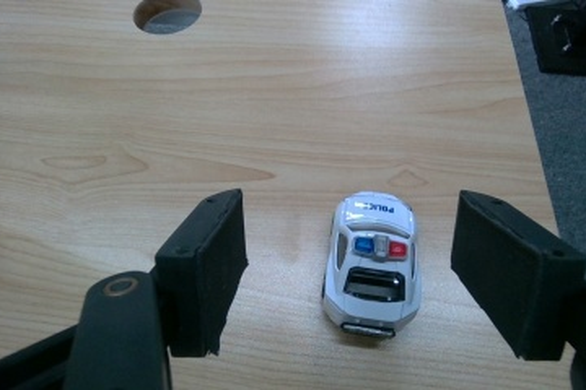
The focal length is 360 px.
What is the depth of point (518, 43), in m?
1.161
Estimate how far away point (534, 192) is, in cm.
19.3
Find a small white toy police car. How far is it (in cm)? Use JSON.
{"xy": [373, 280], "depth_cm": 14.1}
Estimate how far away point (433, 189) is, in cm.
19.4
